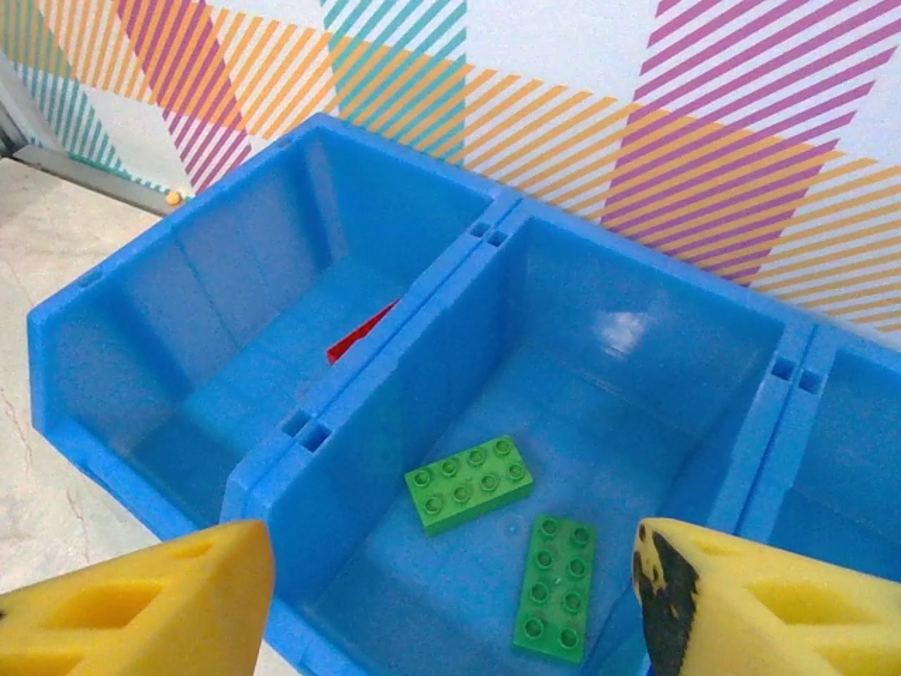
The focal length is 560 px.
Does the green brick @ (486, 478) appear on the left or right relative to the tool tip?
Right
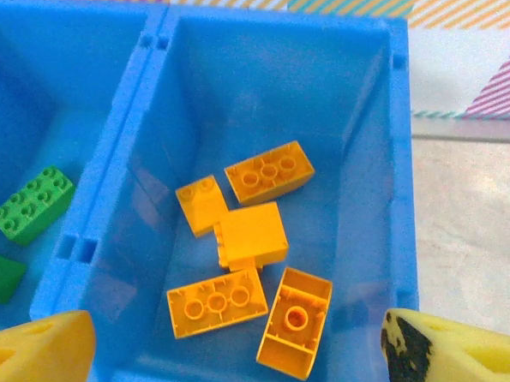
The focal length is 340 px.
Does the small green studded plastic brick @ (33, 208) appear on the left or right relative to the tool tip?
Left
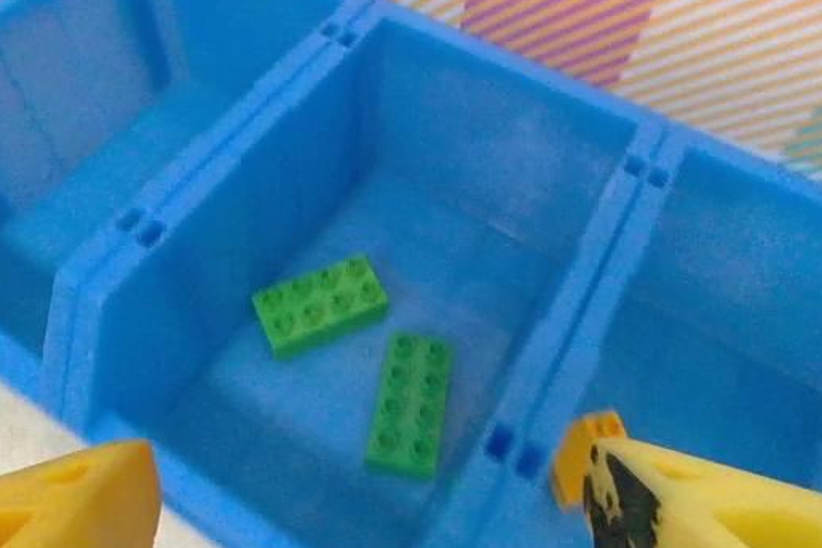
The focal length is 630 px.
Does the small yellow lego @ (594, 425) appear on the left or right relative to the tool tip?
Right
